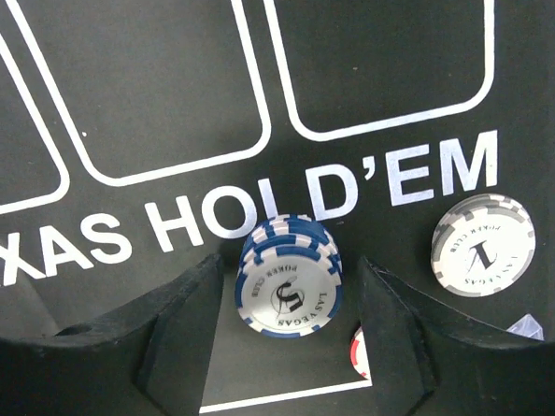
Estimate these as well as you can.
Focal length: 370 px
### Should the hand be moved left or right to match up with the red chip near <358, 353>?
Right

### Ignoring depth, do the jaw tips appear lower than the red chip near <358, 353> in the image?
No

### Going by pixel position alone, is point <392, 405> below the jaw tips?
Yes

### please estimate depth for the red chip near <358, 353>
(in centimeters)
16.7 centimeters

